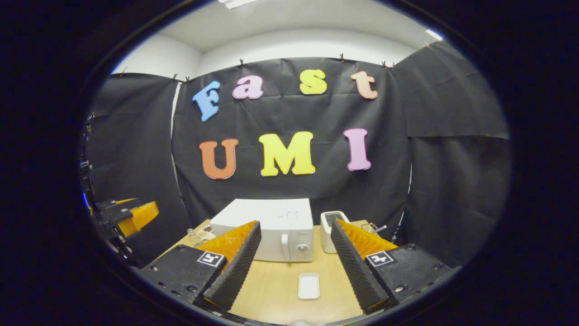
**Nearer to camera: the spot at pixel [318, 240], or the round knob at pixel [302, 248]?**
round knob at pixel [302, 248]

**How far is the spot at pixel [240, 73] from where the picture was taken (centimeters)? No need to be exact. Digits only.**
86

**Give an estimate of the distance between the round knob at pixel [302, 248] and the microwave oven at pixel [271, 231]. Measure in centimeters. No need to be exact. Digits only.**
15

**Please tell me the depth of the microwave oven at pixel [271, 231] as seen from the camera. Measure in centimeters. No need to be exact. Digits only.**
48

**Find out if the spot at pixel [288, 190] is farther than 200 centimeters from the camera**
no

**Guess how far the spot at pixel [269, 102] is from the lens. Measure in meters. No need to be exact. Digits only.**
0.90

